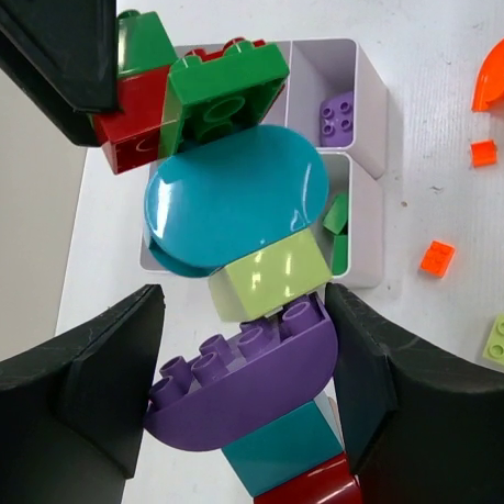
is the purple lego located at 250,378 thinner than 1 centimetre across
No.

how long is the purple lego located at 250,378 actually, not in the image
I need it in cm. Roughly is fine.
6 centimetres.

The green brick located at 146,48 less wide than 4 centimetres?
Yes.

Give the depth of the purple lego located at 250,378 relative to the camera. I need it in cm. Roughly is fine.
12 centimetres.

